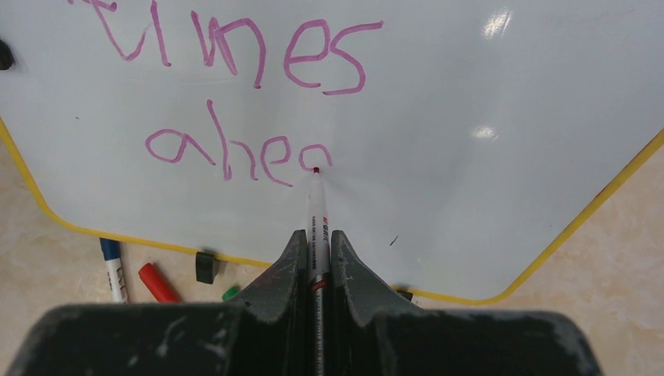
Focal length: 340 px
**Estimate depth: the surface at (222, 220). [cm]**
about 23.0 cm

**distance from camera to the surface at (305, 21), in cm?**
about 14.6 cm

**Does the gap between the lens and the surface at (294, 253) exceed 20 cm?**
no

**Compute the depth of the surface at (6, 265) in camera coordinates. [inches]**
about 10.6 in

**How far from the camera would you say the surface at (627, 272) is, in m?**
about 0.301 m

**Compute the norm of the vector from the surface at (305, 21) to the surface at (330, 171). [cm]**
about 8.2 cm

